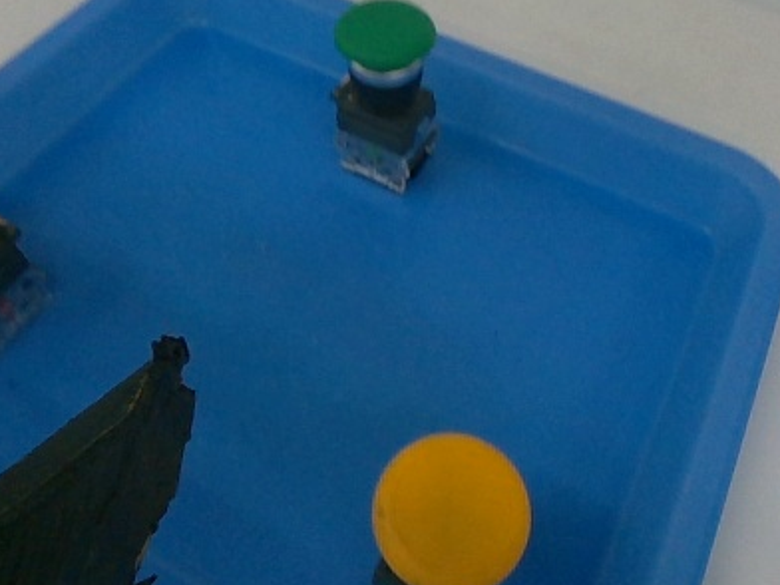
Operator: The yellow button: lateral and vertical shift needed to align the TCP? Report lengths in millimeters. Tell me briefly.
Robot: 8 mm left and 87 mm down.
Operator: Please estimate how far the yellow button lies ahead of the gripper tips along its pointing axis. Report lengths in millimeters. Tell me briefly.
Robot: 50 mm forward.
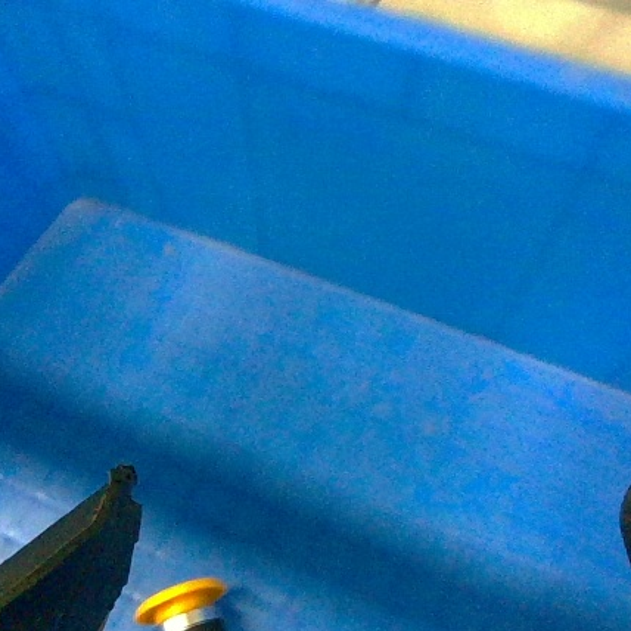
Operator: The yellow button @ column 187, row 627: lateral and vertical shift needed to align the TCP? Report lengths in millimeters. Tell me briefly.
Robot: 63 mm left and 128 mm down.
Operator: Please estimate how far the yellow button @ column 187, row 627 lies ahead of the gripper tips along its pointing axis. Report lengths in millimeters. Tell me briefly.
Robot: 70 mm forward.
